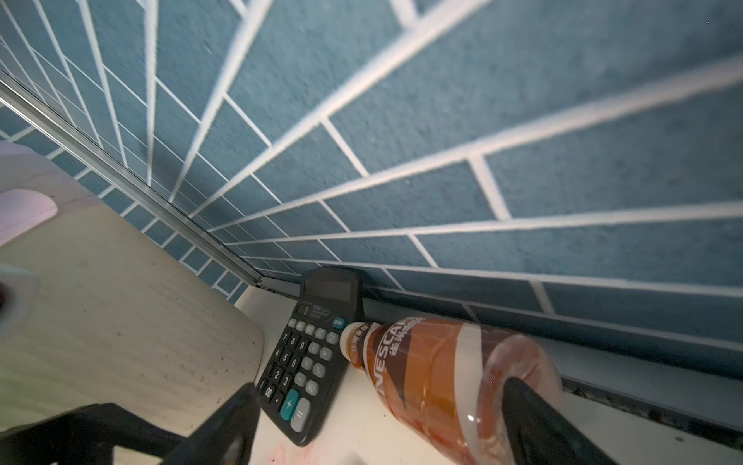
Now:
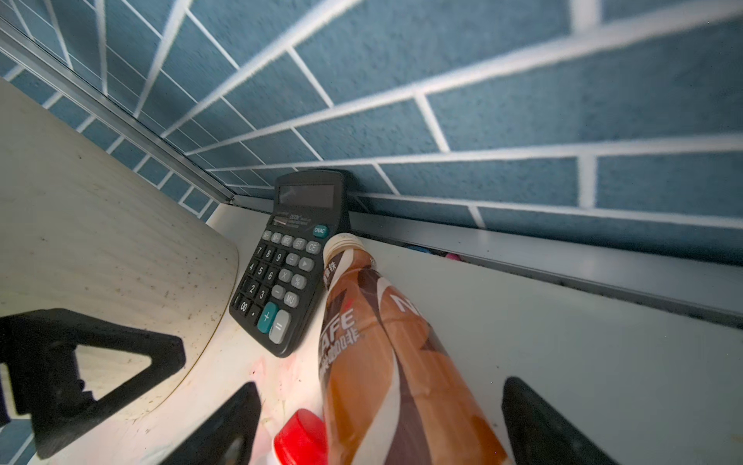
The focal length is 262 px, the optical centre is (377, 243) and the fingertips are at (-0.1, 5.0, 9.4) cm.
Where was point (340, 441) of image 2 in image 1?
out of view
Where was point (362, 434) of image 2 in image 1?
out of view
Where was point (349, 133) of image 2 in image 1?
[362, 248]
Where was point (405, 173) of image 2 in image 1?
[407, 276]
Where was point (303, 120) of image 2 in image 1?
[327, 236]
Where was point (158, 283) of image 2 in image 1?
[197, 368]
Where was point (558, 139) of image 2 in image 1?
[511, 269]
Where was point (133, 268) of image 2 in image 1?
[180, 356]
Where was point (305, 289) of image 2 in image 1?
[324, 378]
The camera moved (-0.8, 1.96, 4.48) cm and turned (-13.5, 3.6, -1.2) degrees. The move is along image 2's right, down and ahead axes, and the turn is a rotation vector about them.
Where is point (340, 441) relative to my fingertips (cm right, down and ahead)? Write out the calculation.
Same point in image 1: out of view, so can't triangulate
Depth ~ 8.5 cm
Right of the camera ~ -1.2 cm
Down from the camera ~ 6.0 cm
From the fingertips = (right, down, depth) - fingertips = (-1.2, 6.0, 8.5) - (-0.1, 5.0, 9.4) = (-1.1, 1.0, -0.9) cm
Between the fingers? yes
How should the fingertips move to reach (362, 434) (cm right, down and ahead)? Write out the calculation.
Same point in image 1: out of view, so can't triangulate
Depth ~ 8.1 cm
Right of the camera ~ -0.5 cm
Down from the camera ~ 5.5 cm
From the fingertips = (right, down, depth) - fingertips = (-0.5, 5.5, 8.1) - (-0.1, 5.0, 9.4) = (-0.4, 0.5, -1.3) cm
Between the fingers? yes
